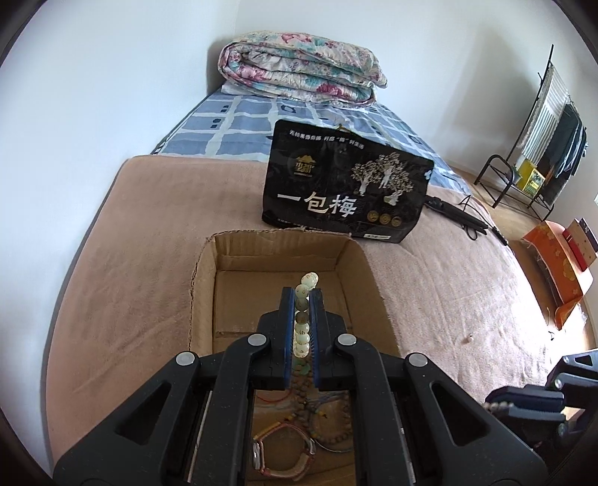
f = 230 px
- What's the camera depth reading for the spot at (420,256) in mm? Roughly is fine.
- The depth is 358 mm.
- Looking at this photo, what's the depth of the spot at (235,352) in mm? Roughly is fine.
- The depth is 73 mm.
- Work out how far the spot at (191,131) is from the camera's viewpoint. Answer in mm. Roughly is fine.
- Roughly 530 mm from the viewpoint.
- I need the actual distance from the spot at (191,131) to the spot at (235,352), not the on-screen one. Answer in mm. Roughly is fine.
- I'd say 632 mm.
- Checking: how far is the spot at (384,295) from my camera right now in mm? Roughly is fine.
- I'd estimate 292 mm.
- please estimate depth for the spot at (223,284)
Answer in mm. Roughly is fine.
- That's 253 mm.
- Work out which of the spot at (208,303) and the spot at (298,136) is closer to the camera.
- Looks like the spot at (208,303).
